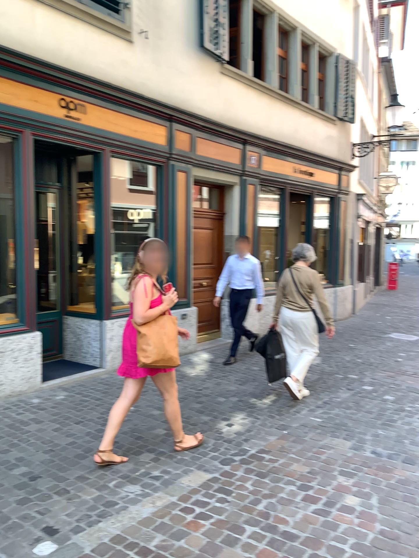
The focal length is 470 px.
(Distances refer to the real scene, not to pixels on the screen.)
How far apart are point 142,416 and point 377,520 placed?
227 centimetres

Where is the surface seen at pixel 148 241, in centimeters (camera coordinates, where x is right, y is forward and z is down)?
(-46, 344, -26)

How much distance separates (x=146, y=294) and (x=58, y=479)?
139 cm

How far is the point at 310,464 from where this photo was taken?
11.2ft

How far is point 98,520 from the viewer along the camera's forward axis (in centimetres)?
272

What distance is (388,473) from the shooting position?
3291 mm

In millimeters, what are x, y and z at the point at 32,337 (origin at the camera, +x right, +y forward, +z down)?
(-1896, 4984, 646)

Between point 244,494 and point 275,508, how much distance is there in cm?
23

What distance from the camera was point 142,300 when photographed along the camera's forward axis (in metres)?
3.38

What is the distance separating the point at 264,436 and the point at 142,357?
1380mm

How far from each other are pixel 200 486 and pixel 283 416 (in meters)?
1.51

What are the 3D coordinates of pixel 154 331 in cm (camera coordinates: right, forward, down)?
(-39, 328, 38)

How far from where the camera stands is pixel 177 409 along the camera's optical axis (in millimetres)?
3594

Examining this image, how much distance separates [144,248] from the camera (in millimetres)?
3479

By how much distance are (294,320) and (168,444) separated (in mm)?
1920

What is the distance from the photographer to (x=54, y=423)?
4102 millimetres

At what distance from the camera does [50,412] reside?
4340 millimetres

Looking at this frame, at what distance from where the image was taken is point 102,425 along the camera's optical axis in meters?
4.09
